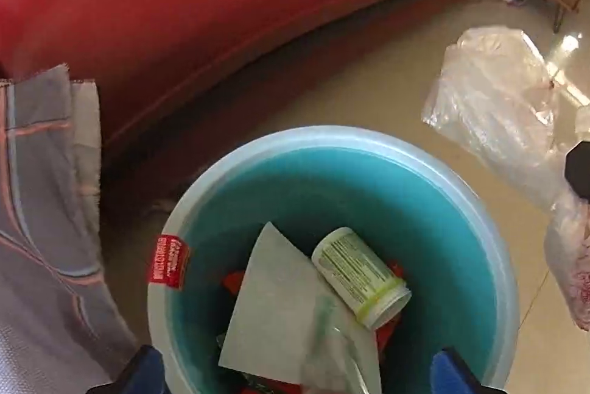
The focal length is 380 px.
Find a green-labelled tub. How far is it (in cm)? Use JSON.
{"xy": [361, 278], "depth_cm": 31.7}
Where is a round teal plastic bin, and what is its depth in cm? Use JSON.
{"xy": [480, 247], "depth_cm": 24.1}
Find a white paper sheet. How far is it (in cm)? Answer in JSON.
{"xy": [273, 308], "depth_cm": 29.3}
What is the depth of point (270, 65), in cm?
51.1
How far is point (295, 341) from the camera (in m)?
0.28
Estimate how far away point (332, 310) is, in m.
0.33
